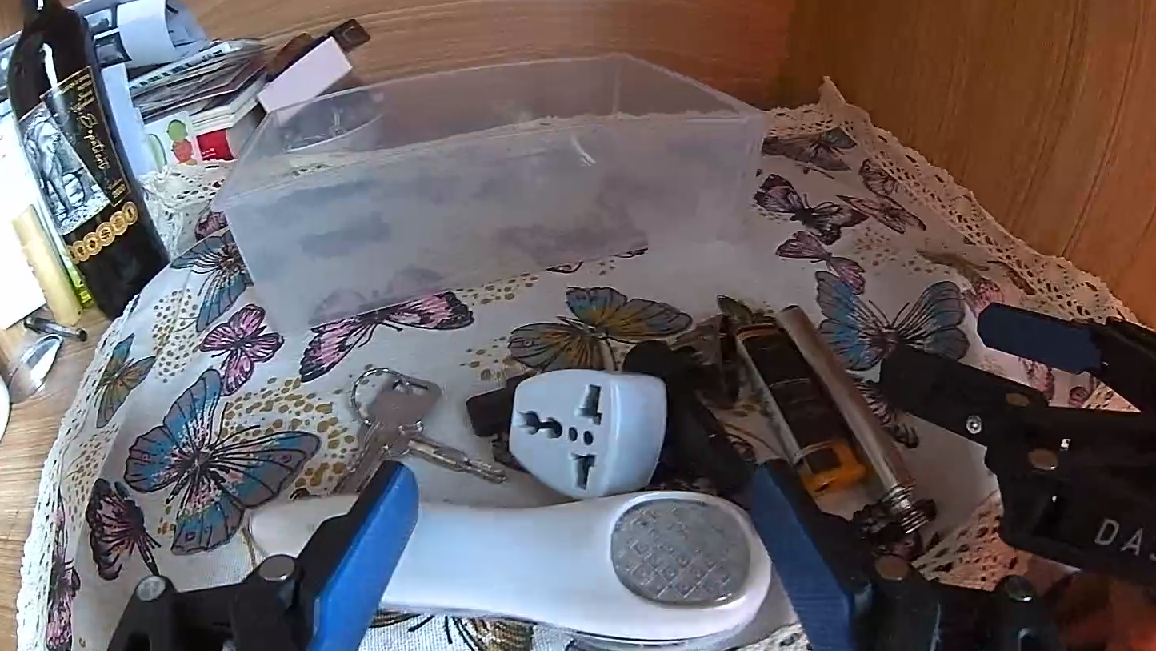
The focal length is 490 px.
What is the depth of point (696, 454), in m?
0.143
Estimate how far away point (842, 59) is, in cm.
36.4
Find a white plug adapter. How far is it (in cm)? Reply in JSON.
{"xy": [586, 432], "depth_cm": 12.9}
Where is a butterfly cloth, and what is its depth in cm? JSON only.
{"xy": [204, 414], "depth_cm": 16.0}
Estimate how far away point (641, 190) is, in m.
0.226
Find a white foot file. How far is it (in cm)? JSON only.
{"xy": [648, 569], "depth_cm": 10.1}
